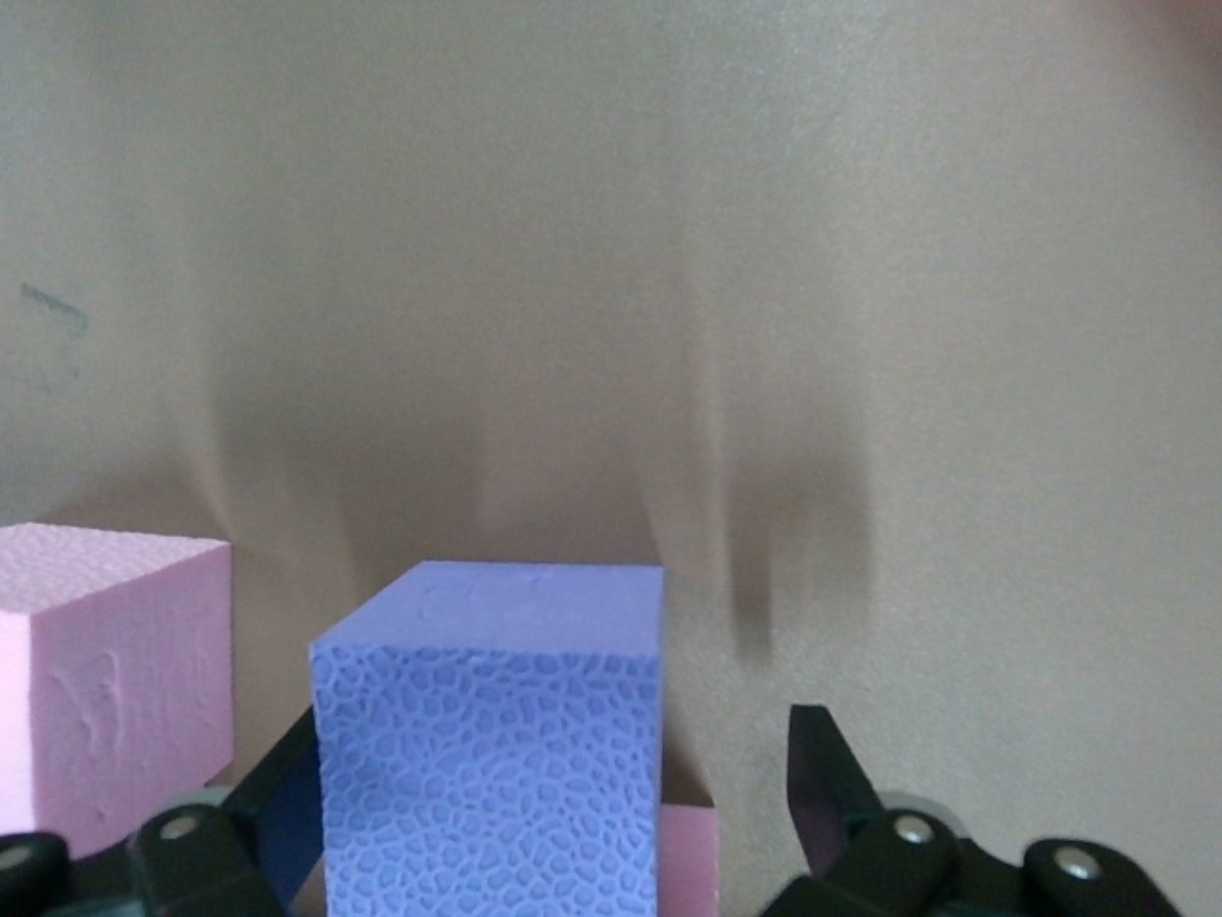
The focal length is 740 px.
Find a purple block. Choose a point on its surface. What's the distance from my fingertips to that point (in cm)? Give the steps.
Where the fingertips would meet: pixel (570, 746), depth: about 16.4 cm
Purple block: pixel (489, 692), depth: about 12.3 cm
Forward = object depth - fingertip depth = 12.3 - 16.4 = -4.1 cm
Right of the fingertips: about -1.1 cm
Down from the fingertips: about -2.5 cm
Distance = sqrt(forward^2 + right^2 + down^2) = sqrt((-4.1)^2 + (-1.1)^2 + (-2.5)^2) = 4.9 cm
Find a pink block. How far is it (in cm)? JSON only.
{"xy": [117, 660], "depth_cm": 15.6}
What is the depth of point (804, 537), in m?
0.175
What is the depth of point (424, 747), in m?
0.124
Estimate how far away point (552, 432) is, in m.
0.178
